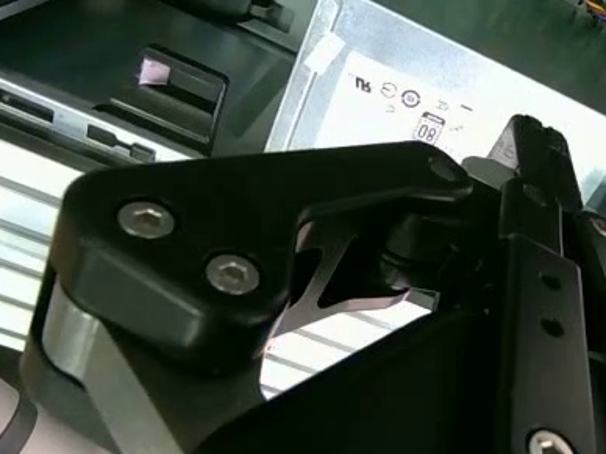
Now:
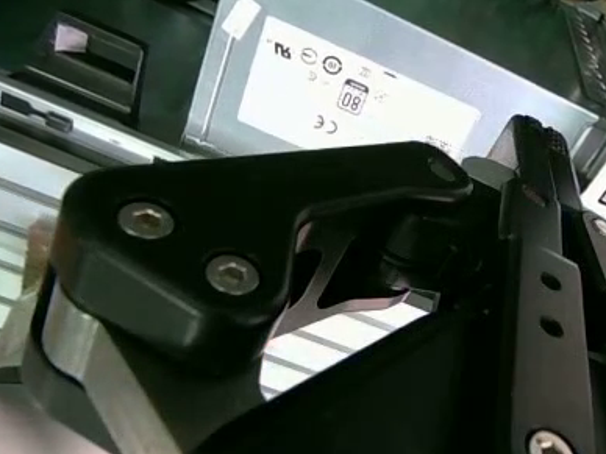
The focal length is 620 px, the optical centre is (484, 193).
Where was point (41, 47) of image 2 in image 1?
[126, 80]
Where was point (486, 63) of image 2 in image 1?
[561, 97]
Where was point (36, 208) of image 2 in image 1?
hidden
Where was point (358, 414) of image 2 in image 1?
on the gripper
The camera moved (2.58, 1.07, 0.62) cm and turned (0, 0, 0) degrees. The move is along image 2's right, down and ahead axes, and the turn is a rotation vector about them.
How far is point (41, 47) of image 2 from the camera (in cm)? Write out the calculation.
Same point in image 1: (126, 80)
Lens distortion: too large to triangulate
Depth by eye ≈ 21.1 cm
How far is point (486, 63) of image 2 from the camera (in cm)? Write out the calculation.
Same point in image 1: (561, 97)
Lens distortion: small
Without the rotation = (561, 97) rotated by (0, 0, 0) degrees = (561, 97)
Shift in x = 561 − 486 = 75 px
Pixels from centre = 561 − 484 = 77 px
Depth = (focal length × move right − pixels from centre × move ahead) ÷ shift = (620 × 2.58 − 77 × 0.62) ÷ 75 = (1599.6 − 47.74) ÷ 75 = 1551.86 ÷ 75 = 20.7 cm
